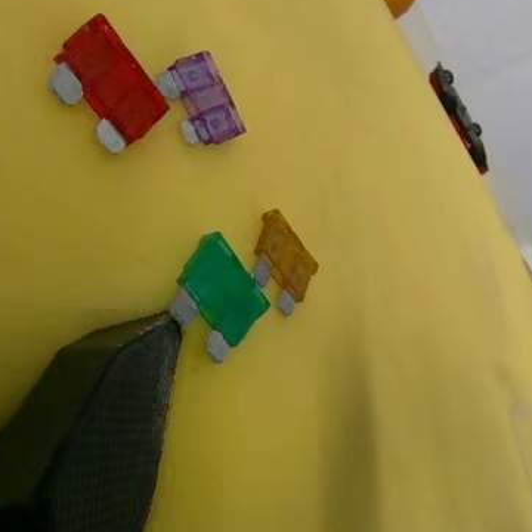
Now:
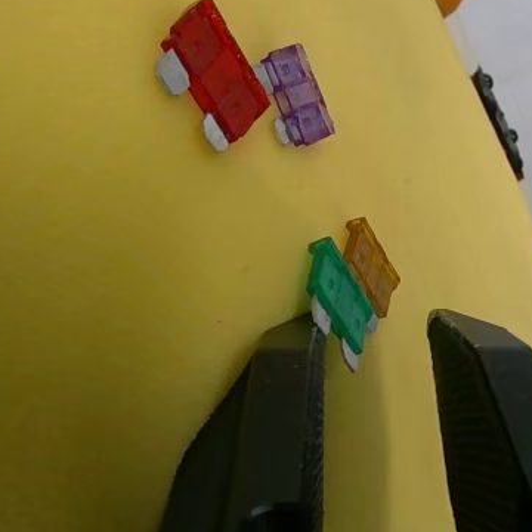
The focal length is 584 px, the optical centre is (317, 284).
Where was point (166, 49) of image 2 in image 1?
[58, 63]
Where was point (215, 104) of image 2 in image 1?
[110, 110]
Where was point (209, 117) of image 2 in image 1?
[103, 122]
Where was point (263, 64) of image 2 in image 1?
[169, 71]
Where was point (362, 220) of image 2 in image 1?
[276, 212]
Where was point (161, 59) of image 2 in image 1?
[54, 73]
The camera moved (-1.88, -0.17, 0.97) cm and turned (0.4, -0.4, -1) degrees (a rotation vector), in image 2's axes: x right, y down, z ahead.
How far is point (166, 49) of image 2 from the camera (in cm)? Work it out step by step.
In image 1: (58, 63)
Lens distortion: small
Corrected for the turn = (58, 63) rotated by (-0.4, 0.4, 1) degrees = (67, 64)
Disparity in x = 67 - 166 = -99 px
Pixels from centre = 67 - 317 = -250 px
Depth = (focal length * move right - pixels from centre * move ahead) / disparity = (584 * (-1.88) - (-250) * 0.97) / (-99) = (-1097.92 - (-242.5)) / (-99) = -855.42 / (-99) = 8.6 cm
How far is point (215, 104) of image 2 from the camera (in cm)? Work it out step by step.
In image 1: (110, 110)
Lens distortion: small
Corrected for the turn = (110, 110) rotated by (-0.4, 0.4, 1) degrees = (118, 111)
Disparity in x = 118 - 215 = -97 px
Pixels from centre = 118 - 317 = -199 px
Depth = (focal length * move right - pixels from centre * move ahead) / disparity = (584 * (-1.88) - (-199) * 0.97) / (-97) = (-1097.92 - (-193.03)) / (-97) = -904.89 / (-97) = 9.3 cm
